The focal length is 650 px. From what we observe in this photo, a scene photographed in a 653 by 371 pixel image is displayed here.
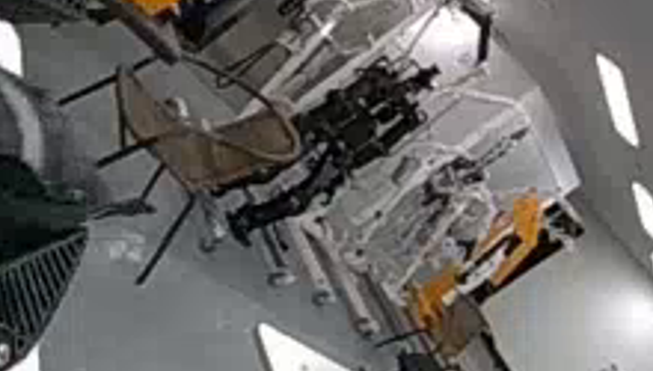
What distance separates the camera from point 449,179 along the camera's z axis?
4326 millimetres

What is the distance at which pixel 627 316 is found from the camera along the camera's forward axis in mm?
8099

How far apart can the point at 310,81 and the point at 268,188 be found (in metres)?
0.835

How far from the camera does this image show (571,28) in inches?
211.27

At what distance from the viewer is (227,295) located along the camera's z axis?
2.994 m

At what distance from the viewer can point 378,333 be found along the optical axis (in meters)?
4.690

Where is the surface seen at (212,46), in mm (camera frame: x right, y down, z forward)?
(-961, -1172, 5278)

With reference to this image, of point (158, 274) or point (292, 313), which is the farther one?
point (292, 313)

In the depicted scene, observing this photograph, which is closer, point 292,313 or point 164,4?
point 164,4

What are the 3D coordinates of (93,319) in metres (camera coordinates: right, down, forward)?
(-0.734, 0.416, 2.042)

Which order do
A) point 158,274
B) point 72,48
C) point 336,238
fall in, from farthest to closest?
point 336,238 → point 72,48 → point 158,274

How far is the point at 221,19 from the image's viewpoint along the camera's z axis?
5.175 metres

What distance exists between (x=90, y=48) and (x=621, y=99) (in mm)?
4209

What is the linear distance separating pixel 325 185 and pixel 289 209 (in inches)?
8.96

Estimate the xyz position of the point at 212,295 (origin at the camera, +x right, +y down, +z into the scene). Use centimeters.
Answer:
(-50.2, 47.3, 285.4)

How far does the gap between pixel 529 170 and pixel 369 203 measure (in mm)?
2016

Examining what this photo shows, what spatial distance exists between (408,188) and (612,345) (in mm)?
4385

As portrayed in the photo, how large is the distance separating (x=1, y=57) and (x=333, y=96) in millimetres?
2624

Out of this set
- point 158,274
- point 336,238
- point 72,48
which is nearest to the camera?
point 158,274

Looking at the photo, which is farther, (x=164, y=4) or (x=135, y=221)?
(x=135, y=221)

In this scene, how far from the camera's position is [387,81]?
324.1cm

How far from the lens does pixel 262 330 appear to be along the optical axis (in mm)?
1115

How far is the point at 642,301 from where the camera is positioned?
318.67 inches
